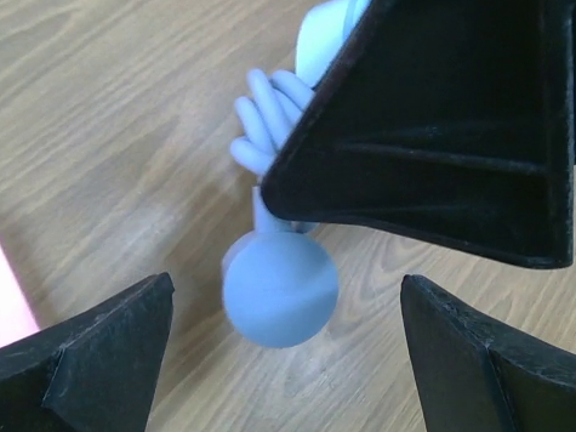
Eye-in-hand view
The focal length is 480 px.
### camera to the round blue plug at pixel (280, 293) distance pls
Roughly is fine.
about 0.14 m

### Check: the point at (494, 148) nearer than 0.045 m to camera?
no

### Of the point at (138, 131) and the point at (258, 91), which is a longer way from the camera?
the point at (138, 131)

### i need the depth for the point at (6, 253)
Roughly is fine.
about 0.21 m

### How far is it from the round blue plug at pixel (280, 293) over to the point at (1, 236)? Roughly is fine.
about 0.14 m

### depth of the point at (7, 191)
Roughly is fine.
about 0.21 m

